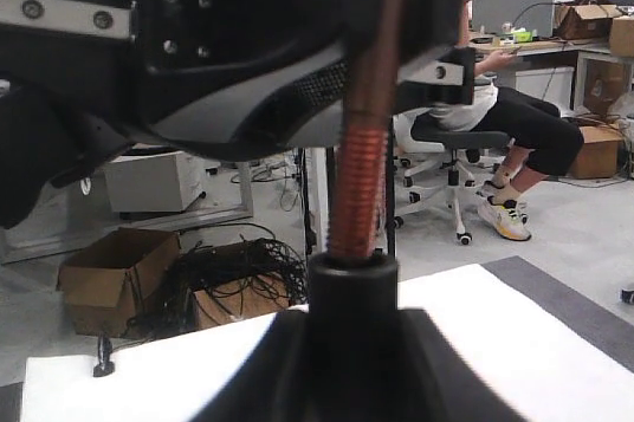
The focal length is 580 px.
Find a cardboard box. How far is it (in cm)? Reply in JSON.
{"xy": [595, 162], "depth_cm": 350.2}
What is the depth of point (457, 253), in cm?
264.3
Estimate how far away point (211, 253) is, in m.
2.267
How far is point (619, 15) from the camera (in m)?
3.489
